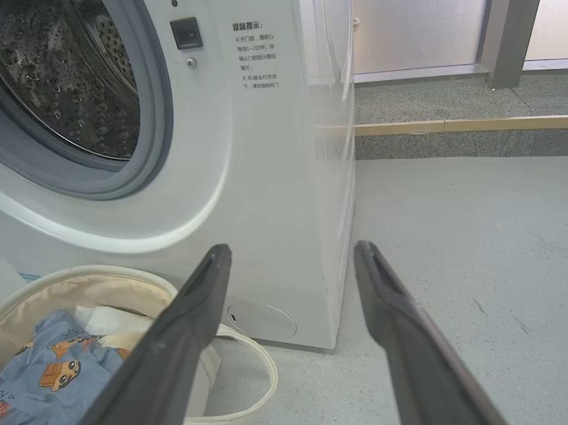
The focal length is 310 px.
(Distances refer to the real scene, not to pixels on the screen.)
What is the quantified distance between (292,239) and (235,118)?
142mm

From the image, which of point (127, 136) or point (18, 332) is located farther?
point (127, 136)

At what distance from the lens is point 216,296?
0.286 feet

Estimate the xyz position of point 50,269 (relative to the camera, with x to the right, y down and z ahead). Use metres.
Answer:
(-0.397, 0.097, 0.531)

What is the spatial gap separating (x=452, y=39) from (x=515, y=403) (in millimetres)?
1043

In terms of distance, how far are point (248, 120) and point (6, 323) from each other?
441mm

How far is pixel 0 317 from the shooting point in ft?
1.347

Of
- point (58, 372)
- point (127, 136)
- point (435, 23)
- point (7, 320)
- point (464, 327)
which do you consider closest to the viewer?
point (58, 372)

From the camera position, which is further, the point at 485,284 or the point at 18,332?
the point at 485,284

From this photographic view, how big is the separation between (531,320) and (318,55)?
0.550 m

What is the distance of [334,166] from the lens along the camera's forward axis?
1.244 ft

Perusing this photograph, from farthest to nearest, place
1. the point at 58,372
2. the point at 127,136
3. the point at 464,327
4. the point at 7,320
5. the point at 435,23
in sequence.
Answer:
the point at 435,23 → the point at 127,136 → the point at 464,327 → the point at 7,320 → the point at 58,372

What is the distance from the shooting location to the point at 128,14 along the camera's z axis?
24.0 centimetres

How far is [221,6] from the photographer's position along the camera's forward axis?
0.210 metres

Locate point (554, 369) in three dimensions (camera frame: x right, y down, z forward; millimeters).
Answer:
(397, 231, 434)

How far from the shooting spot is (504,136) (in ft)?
2.703

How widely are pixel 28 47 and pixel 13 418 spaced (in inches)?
20.67

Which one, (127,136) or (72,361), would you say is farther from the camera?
(127,136)

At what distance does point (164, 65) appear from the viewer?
266 mm

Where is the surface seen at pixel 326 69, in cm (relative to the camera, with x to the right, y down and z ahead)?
(4.1, -13.8, 29.8)

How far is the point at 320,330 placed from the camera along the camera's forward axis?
1.463ft

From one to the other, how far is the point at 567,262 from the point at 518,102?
51.1 centimetres

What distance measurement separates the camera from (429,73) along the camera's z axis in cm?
102.4
